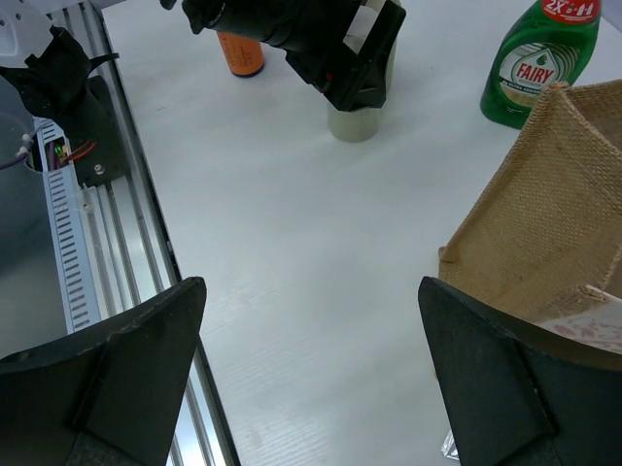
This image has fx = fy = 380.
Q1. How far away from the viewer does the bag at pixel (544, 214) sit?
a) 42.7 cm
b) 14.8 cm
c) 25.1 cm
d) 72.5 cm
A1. c)

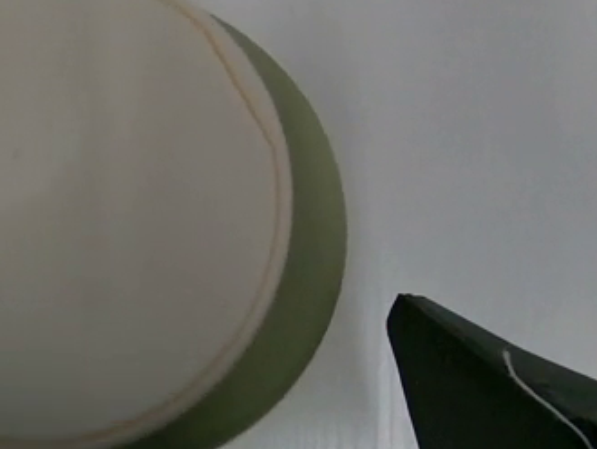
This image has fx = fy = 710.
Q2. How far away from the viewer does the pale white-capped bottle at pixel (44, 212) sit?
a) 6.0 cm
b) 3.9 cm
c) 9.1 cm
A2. a)

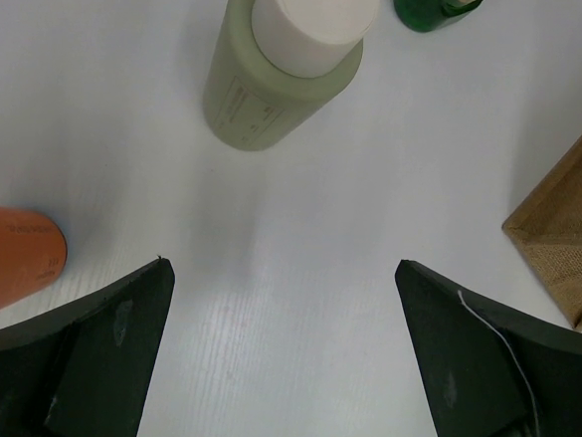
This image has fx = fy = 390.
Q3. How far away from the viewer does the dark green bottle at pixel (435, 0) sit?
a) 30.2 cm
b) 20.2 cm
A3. a)

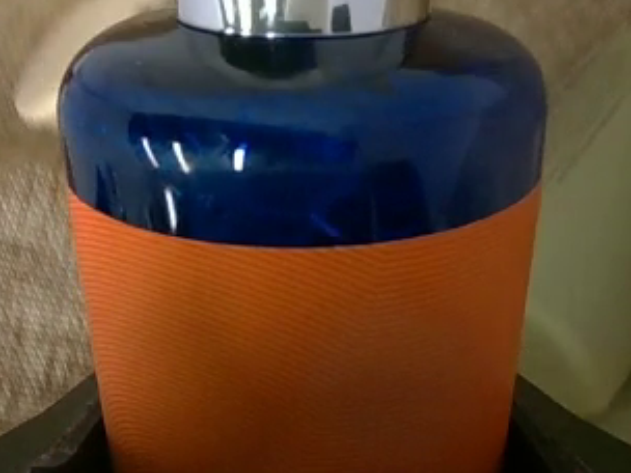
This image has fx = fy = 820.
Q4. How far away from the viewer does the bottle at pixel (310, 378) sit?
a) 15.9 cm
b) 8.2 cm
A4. b)

